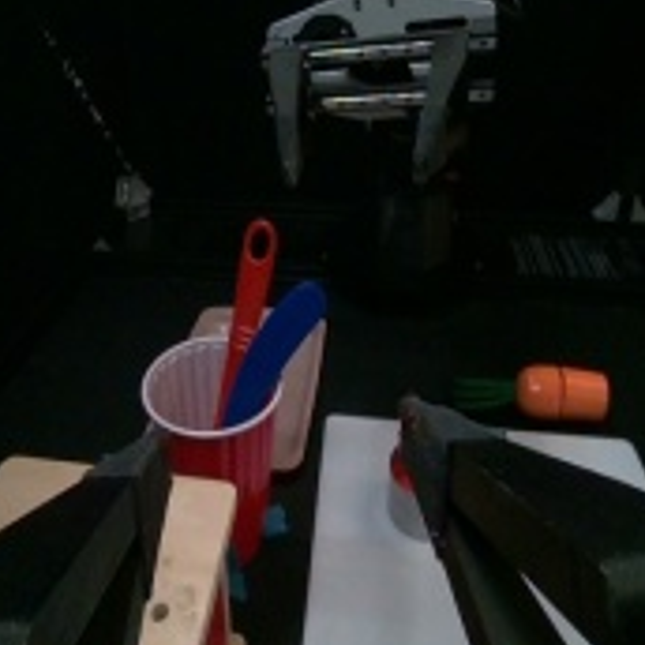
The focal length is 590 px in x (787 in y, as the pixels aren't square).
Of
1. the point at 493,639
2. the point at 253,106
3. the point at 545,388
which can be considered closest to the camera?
the point at 493,639

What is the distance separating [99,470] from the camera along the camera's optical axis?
113mm

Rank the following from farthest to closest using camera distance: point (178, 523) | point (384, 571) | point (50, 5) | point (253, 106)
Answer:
point (253, 106) → point (50, 5) → point (384, 571) → point (178, 523)

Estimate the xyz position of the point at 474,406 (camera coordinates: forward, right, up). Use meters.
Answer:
(0.553, 0.140, -0.059)

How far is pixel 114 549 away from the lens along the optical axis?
10.1cm

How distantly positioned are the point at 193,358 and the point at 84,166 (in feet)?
1.423

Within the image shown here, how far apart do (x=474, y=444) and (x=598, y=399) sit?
18.26 inches

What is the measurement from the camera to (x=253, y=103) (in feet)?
2.803

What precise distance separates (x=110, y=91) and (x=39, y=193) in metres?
0.204

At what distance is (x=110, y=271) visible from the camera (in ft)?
2.467

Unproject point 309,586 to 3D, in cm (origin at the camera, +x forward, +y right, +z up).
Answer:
(39.8, -0.9, -13.6)

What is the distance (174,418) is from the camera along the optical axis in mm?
411

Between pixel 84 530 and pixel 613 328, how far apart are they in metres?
0.669

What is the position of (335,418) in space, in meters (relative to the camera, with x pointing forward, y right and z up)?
(0.530, 0.011, -0.065)

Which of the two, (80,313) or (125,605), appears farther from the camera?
(80,313)

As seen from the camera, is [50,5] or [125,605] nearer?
[125,605]

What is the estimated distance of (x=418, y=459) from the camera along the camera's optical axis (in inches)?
5.45

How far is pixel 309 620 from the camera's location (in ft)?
1.244

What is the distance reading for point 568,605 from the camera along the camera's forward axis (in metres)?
0.084

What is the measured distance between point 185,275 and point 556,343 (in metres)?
0.441

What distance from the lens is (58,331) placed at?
0.647 metres

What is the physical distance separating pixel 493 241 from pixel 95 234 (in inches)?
21.19

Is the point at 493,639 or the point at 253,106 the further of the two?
the point at 253,106
